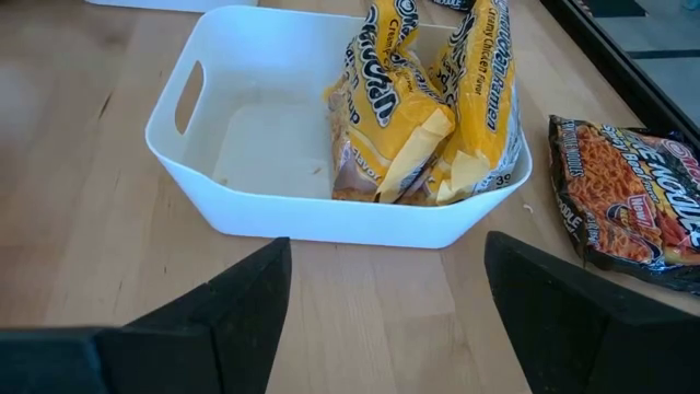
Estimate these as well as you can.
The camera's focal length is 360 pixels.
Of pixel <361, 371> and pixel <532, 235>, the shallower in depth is pixel <361, 371>.
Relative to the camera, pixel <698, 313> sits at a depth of 22.9cm.
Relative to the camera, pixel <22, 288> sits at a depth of 20.1cm.
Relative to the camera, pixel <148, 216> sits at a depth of 23.3cm.
